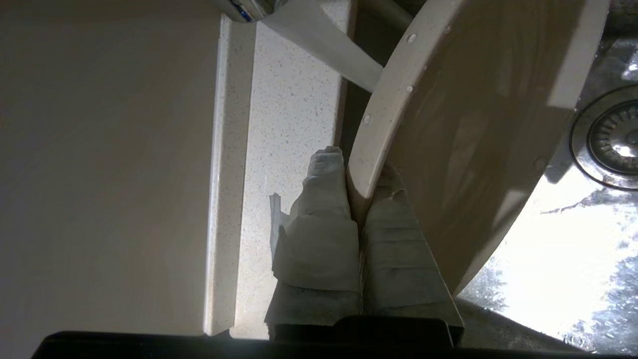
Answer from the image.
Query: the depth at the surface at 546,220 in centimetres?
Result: 40.4 centimeters
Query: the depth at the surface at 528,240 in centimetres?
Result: 41.7 centimeters
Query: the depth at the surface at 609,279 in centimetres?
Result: 36.5 centimeters
